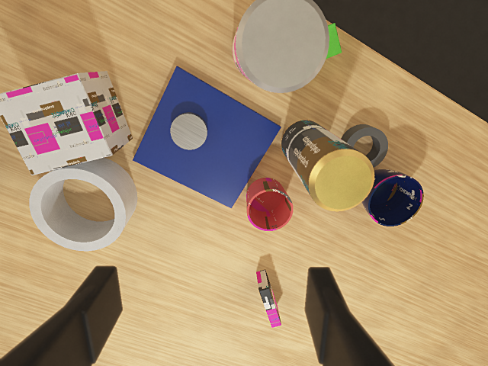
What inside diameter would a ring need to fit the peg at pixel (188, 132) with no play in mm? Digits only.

39

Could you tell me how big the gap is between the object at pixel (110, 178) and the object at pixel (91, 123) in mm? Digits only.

5

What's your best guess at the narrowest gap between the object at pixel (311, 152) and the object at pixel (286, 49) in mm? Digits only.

52

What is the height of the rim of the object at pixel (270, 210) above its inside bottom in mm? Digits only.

41

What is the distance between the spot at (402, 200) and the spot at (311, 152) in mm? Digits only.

191

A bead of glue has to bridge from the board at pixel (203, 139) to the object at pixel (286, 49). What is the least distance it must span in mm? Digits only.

26

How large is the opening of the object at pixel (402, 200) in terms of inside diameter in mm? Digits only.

60

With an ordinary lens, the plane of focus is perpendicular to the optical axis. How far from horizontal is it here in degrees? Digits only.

22

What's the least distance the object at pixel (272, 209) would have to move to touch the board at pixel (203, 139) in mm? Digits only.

6

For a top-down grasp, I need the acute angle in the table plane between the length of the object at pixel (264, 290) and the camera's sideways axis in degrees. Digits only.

73

